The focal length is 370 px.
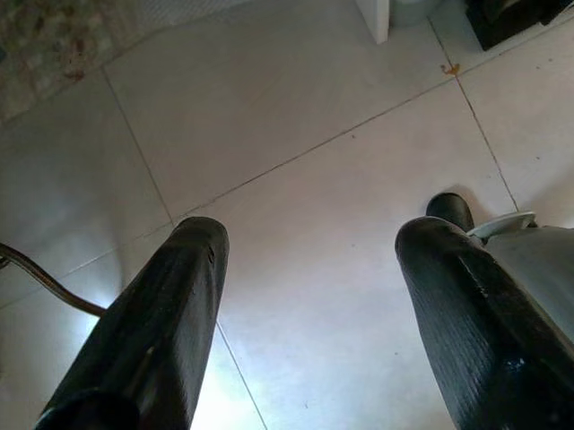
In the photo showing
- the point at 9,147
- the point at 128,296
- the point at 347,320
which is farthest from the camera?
the point at 9,147

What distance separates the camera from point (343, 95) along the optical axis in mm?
620

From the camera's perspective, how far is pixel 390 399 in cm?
65.1

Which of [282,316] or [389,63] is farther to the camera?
[282,316]

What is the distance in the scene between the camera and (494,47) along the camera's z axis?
56.4 centimetres

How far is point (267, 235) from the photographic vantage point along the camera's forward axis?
674 mm

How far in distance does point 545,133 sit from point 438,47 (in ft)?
0.707

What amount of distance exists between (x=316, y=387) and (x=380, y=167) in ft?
1.391

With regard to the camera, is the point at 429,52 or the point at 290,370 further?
the point at 290,370

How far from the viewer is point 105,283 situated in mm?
783

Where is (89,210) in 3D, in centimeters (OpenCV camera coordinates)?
(-43.5, -1.1, 78.5)

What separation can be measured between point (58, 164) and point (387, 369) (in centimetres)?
80.3

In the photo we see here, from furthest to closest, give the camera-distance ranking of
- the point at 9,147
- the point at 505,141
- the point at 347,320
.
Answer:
the point at 9,147 → the point at 347,320 → the point at 505,141

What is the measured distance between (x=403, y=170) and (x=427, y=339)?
55.5 cm

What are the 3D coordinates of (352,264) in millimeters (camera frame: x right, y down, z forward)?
(109, 88, 643)

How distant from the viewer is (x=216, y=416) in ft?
2.434

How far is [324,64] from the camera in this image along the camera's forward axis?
2.041 ft

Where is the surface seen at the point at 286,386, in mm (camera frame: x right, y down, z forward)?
(-7, 330, 697)

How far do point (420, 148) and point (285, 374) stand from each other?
1.578 ft

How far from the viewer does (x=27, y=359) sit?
87.9cm

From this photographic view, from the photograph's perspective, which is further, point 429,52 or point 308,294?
point 308,294

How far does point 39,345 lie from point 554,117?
1152 mm

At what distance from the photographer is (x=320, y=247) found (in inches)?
25.71
